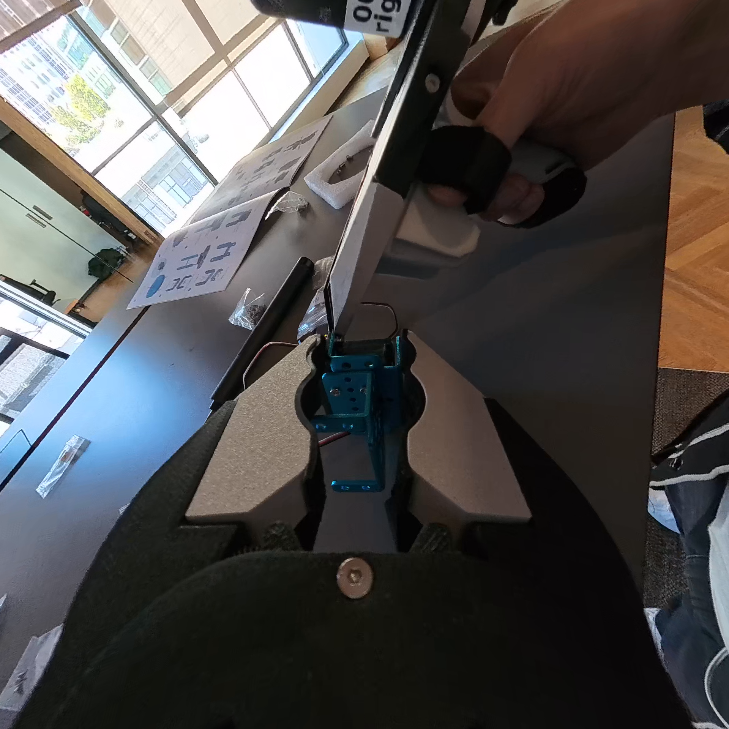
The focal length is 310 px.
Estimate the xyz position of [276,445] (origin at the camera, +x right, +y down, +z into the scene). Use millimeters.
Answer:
(-23, 21, 79)

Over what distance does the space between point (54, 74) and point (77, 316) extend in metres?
1.942

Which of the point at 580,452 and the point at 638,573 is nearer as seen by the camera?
the point at 638,573

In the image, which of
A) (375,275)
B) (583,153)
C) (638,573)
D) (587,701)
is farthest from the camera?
(375,275)

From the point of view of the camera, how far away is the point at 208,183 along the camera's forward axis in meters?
3.553

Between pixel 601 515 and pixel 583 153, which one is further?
pixel 583 153

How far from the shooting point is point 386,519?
5.78 inches

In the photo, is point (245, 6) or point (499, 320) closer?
point (499, 320)

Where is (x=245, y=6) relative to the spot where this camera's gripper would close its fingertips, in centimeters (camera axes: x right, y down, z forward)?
(-138.1, -412.5, 338.5)

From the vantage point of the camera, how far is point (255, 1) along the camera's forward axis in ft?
0.478

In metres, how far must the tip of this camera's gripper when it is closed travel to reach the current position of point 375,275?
0.114

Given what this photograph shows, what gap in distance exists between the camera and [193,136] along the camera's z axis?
3328 millimetres

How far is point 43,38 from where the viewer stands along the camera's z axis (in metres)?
2.383

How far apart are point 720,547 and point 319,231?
1.199ft

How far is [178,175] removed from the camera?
3.301m

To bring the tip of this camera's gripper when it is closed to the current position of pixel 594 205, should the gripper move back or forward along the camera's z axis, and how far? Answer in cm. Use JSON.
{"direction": "forward", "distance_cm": 3.2}

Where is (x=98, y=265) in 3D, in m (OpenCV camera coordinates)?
(-2.975, -1.100, 3.416)

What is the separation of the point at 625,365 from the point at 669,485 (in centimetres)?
8.1

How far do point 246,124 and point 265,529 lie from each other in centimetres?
498.9

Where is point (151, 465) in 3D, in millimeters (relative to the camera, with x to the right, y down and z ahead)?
(-179, 85, 257)

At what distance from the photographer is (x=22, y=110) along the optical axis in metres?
2.340

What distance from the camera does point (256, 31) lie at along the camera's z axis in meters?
3.716

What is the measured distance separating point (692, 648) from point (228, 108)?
5.005 m

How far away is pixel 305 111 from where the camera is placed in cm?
401.9

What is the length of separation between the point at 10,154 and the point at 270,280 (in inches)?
121.47

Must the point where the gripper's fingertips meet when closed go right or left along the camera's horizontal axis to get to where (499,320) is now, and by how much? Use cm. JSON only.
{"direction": "right", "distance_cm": 7.7}

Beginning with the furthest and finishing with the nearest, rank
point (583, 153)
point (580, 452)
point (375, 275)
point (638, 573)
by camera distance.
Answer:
point (375, 275)
point (583, 153)
point (580, 452)
point (638, 573)
